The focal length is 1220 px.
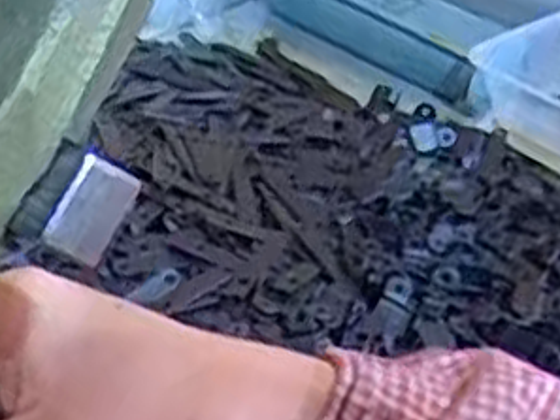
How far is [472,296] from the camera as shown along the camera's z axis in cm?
51.7

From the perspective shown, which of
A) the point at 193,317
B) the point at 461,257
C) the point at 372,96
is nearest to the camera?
the point at 193,317

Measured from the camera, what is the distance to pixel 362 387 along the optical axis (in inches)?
12.93

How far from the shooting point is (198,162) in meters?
0.565

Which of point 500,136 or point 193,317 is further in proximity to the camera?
point 500,136

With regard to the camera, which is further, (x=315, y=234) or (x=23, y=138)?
(x=315, y=234)

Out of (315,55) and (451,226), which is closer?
(451,226)

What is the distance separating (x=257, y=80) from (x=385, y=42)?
0.083 meters

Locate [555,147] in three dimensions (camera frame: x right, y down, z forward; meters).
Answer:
(0.145, -0.033, 0.655)

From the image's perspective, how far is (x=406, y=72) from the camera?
694 mm

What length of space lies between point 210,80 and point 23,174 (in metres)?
0.438

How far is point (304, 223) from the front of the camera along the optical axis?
54.4 centimetres

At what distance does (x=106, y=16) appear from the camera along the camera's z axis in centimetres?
22.4

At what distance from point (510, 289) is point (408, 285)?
0.155 ft

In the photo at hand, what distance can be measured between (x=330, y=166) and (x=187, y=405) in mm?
300

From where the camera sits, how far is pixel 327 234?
54.1 centimetres

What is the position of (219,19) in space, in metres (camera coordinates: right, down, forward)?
(-0.036, -0.113, 0.725)

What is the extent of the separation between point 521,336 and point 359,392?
181 mm

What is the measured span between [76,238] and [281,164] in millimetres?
365

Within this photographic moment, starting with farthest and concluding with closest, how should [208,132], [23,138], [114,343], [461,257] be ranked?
1. [208,132]
2. [461,257]
3. [114,343]
4. [23,138]

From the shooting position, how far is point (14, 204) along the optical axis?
0.227 metres

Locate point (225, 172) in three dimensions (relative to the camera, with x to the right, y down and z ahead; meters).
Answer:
(-0.025, -0.017, 0.563)

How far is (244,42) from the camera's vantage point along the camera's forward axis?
71.8 cm
